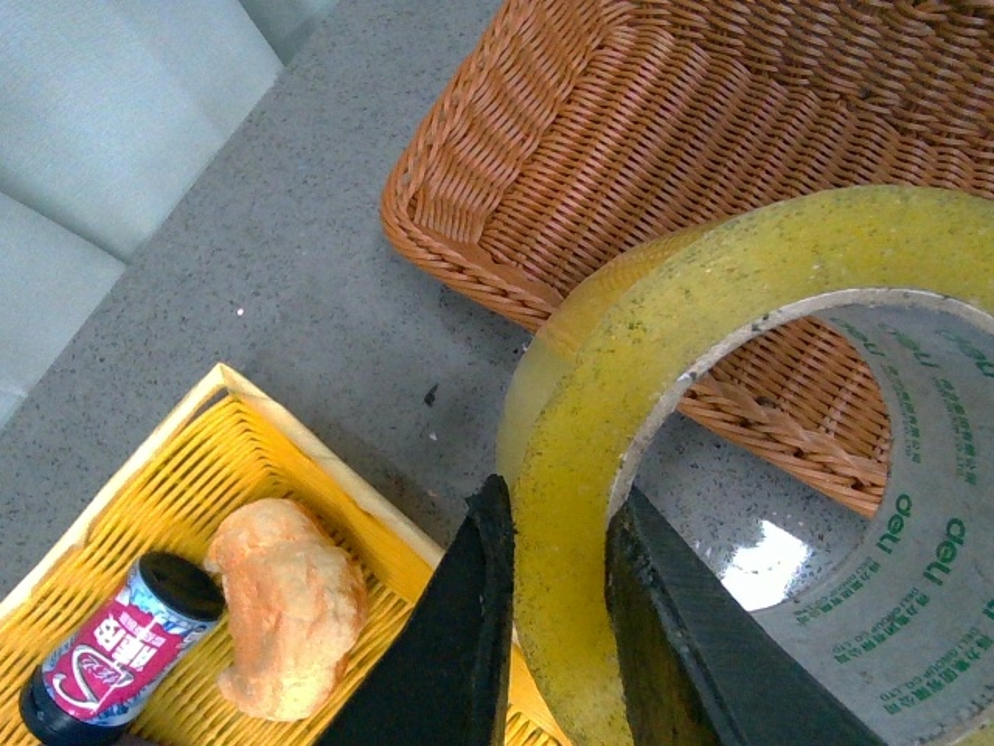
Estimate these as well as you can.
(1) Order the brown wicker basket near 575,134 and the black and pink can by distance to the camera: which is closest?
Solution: The black and pink can.
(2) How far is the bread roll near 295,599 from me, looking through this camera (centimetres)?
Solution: 25.7 centimeters.
